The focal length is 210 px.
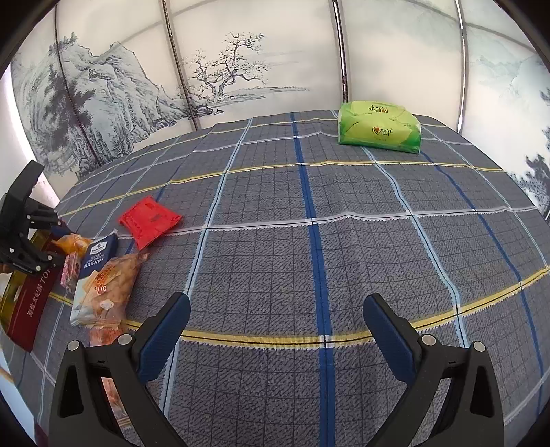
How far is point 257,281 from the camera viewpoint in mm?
155

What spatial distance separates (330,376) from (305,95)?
0.66 meters

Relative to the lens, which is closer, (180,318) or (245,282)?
(180,318)

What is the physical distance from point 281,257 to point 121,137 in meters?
0.82

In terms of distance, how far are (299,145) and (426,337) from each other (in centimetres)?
31.2

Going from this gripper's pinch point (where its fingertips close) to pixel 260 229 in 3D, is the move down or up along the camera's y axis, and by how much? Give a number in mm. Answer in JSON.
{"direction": "up", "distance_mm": 40}

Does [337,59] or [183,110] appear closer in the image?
[337,59]

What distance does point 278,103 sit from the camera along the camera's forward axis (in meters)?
0.56

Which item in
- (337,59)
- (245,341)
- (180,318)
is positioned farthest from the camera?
(337,59)

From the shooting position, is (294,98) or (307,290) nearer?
(307,290)

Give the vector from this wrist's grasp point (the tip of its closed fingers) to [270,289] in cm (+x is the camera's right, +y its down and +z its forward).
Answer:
(-0.5, 0.4, 2.0)

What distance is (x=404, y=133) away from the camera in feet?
0.81

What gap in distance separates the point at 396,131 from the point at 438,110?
0.53 metres

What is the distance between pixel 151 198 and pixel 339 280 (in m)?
0.28

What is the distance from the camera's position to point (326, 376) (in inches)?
3.96

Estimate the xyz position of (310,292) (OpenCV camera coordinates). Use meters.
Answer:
(0.024, 0.041, 0.143)

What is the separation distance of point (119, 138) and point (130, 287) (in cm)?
76.8

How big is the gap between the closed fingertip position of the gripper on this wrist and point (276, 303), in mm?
17

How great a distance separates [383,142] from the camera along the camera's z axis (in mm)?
268

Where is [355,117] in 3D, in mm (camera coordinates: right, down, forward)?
(119, -172, 266)

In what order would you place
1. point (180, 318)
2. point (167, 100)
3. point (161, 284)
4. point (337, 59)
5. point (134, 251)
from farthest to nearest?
point (167, 100), point (337, 59), point (134, 251), point (161, 284), point (180, 318)

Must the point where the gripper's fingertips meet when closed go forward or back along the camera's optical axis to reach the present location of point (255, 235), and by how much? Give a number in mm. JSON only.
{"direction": "forward", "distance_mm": 61}

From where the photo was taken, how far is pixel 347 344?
11.2 cm

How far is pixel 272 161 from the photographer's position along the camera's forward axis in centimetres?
28.6

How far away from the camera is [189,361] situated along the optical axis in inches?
4.56

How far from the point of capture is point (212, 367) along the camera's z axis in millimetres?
112

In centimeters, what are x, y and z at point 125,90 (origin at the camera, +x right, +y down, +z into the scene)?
(-51.8, -49.5, 46.5)
